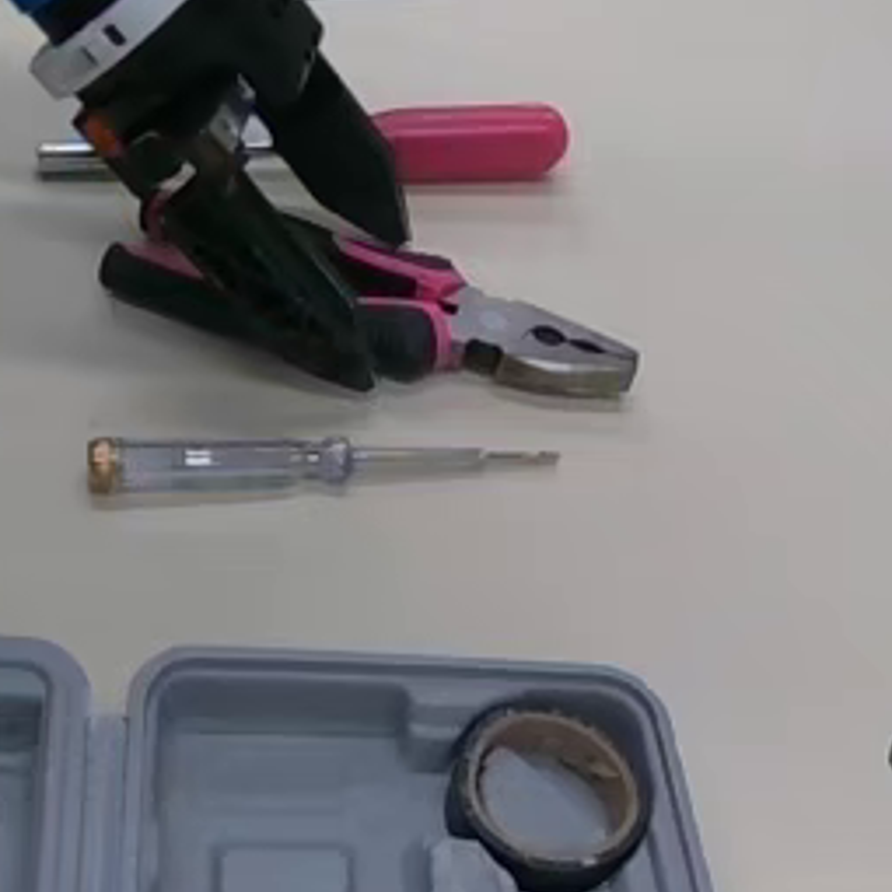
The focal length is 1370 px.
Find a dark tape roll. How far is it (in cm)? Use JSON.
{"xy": [543, 736], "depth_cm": 30.4}
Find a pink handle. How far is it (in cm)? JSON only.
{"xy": [473, 141], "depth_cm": 44.0}
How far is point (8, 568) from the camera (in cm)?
32.9
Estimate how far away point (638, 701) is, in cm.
30.5
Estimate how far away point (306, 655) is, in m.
0.30
